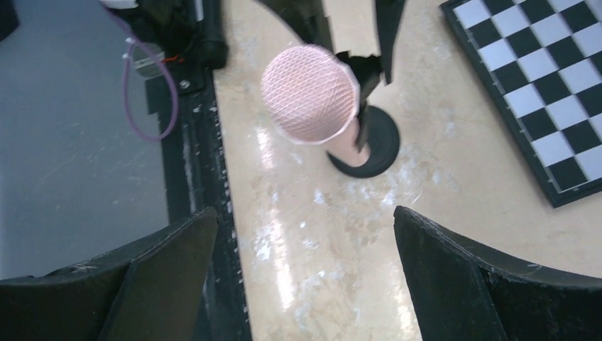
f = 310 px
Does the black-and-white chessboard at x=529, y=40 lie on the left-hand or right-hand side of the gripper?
Right, I think.

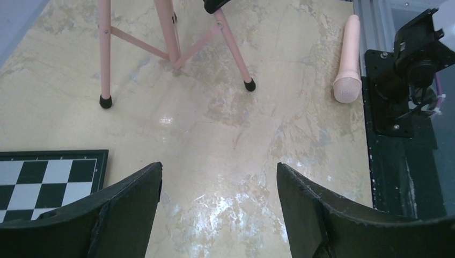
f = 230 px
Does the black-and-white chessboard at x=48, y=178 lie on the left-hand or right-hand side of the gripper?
Left, I think.

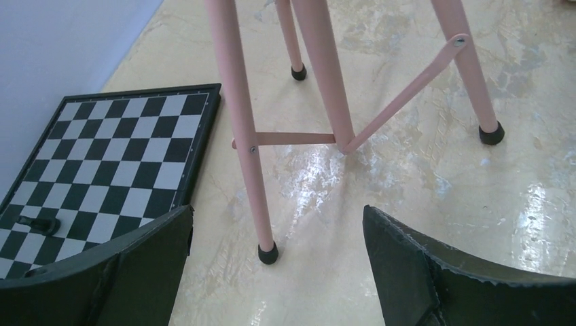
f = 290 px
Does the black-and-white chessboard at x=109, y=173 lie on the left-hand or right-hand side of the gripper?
Left, I think.

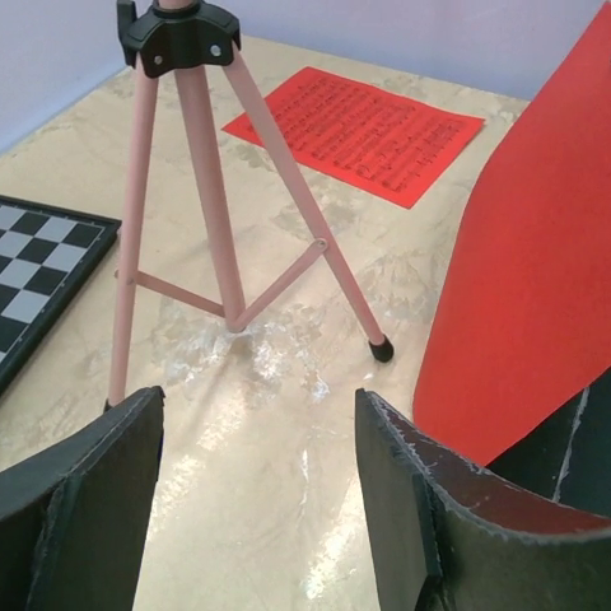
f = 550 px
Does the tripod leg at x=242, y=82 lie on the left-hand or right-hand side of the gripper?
Left, I think.

